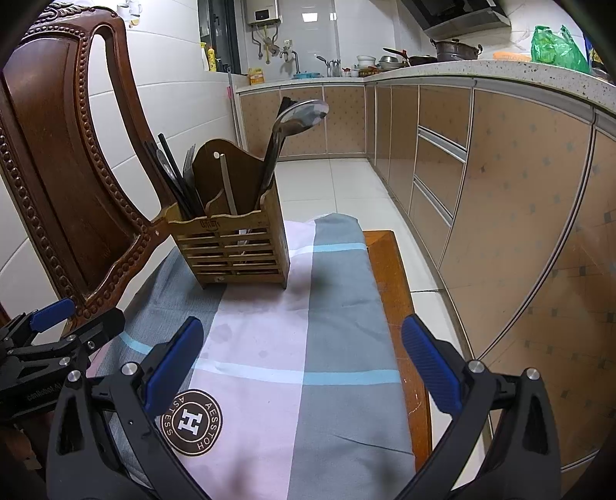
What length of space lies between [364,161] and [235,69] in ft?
5.473

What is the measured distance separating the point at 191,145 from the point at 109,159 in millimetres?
634

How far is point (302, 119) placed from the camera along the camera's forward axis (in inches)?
8.99

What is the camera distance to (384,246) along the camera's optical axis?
38.5 cm

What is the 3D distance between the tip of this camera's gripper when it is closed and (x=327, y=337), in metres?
0.144

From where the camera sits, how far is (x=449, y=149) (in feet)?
2.081

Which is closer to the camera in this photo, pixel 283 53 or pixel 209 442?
pixel 209 442

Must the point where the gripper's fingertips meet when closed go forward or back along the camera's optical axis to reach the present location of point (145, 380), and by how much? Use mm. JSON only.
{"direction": "back", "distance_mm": 70}

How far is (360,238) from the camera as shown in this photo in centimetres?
37.9

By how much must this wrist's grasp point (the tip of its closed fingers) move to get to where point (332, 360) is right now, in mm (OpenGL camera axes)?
(28, -80, -103)

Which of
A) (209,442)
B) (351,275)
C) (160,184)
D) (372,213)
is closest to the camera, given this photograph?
(209,442)

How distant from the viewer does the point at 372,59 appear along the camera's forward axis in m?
1.508

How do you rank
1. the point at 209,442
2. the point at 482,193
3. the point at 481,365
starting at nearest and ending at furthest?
the point at 481,365
the point at 209,442
the point at 482,193

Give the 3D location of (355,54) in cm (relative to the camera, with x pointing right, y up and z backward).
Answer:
(47.7, 182.3, -159.3)

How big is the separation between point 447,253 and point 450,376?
816 millimetres

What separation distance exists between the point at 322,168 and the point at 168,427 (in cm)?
200.2

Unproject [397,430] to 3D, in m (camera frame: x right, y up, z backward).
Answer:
(0.084, -0.162, -0.155)

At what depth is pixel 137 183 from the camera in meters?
0.757

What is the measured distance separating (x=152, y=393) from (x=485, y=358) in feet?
2.386

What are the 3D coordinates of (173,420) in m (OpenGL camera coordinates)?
(-0.145, -0.189, -0.181)

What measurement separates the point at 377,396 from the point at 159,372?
0.649 feet

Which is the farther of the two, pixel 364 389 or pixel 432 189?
pixel 432 189

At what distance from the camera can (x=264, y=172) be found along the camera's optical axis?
0.885 ft

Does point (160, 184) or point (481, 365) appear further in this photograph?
point (160, 184)

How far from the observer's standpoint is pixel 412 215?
107.8cm

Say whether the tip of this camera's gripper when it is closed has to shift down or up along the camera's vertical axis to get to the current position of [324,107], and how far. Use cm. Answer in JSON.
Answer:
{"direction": "up", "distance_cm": 19.0}

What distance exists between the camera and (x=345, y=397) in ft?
0.638
